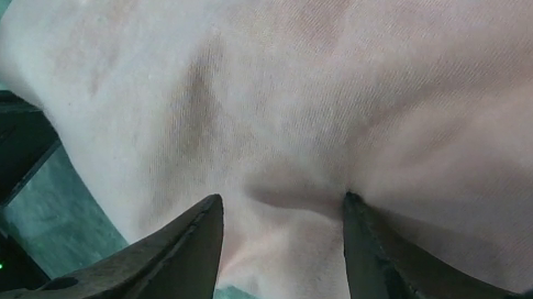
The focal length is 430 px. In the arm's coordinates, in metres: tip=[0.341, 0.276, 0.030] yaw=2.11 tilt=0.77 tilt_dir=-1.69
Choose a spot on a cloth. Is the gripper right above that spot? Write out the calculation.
Cloth: at (422, 52)
Going straight down, the gripper lands at: (299, 193)
Error right in the picture ≈ 0.037 m
Error up in the picture ≈ 0.055 m
Picture right, in the arm's axes = (cos(yaw), sin(yaw)) = (cos(2.11), sin(2.11)) = (-0.513, 0.858)
Picture up, in the arm's axes = (-sin(yaw), cos(yaw)) = (-0.858, -0.513)
Move = error right × picture right + error up × picture up = 0.037 × (-0.513, 0.858) + 0.055 × (-0.858, -0.513) = (-0.066, 0.004) m
Target = tip + move = (0.341, 0.276) + (-0.066, 0.004) = (0.275, 0.280) m
Length of the move = √((-0.066)² + 0.004²) = 0.066 m
Lined up (within 0.02 m)? 0.066 ≥ 0.02, so no
